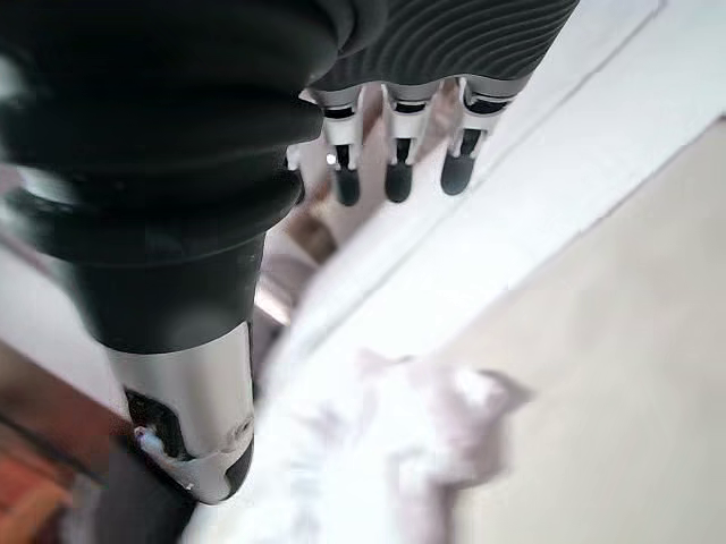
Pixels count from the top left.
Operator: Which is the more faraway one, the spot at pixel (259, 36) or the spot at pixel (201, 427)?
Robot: the spot at pixel (201, 427)
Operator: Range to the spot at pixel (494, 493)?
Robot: 26.4 centimeters
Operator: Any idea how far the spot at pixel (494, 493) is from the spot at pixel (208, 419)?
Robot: 26.2 centimeters
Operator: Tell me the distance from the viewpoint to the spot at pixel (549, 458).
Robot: 25.0 centimeters
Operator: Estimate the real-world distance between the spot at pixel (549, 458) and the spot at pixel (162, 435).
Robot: 26.5 centimeters
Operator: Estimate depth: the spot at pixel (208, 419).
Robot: 7.8 centimeters
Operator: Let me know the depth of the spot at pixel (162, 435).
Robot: 7.7 centimeters
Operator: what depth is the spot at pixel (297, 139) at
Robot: 6.3 centimeters
